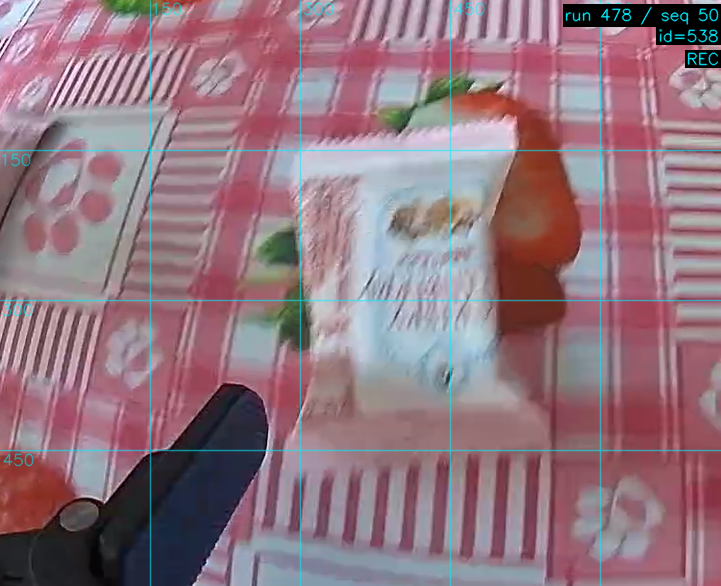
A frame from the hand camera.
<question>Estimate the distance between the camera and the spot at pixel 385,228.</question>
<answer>132 mm</answer>
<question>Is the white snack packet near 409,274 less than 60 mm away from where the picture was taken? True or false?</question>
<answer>False</answer>
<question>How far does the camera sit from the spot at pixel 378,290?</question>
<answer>127 mm</answer>
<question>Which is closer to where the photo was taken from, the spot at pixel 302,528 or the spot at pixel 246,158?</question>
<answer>The spot at pixel 302,528</answer>
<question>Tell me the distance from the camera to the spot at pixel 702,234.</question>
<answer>130 mm</answer>
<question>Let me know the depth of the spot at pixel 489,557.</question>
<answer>117 mm</answer>
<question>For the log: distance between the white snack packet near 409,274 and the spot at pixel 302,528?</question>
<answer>63 mm</answer>
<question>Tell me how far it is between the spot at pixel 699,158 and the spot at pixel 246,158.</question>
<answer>129 mm</answer>
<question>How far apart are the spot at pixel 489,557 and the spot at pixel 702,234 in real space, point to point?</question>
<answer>94 mm</answer>
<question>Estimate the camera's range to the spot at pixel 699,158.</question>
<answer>137 mm</answer>
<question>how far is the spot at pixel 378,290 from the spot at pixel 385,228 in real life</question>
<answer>15 mm</answer>
